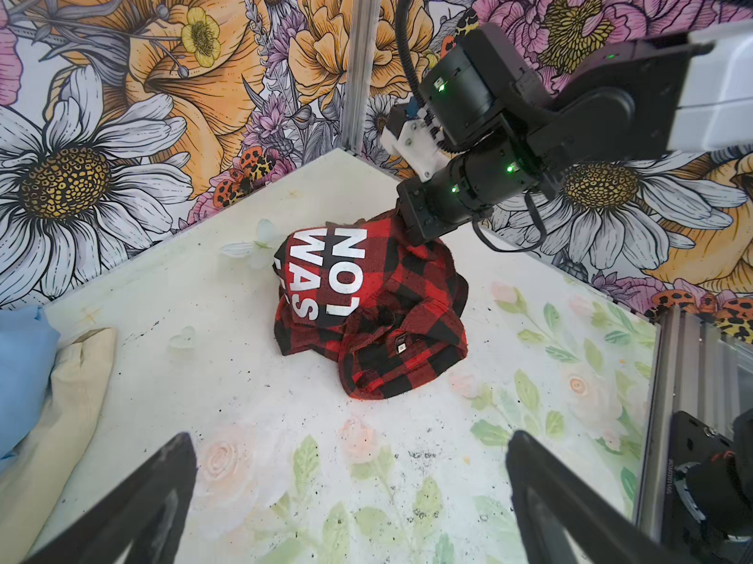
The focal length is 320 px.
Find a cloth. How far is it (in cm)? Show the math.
Position in the image: (381, 312)
Edges: (353, 224), (389, 397)
Size in pixels = √((389 - 353)² + (397 - 224)²) = 177 px
Real size ≈ 19.9 cm
Depth = focal length × real size / size in pixels = 320 × 19.9 / 177 = 36.0 cm
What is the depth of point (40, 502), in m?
0.290
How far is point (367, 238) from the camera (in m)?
0.368
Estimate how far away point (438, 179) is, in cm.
32.8
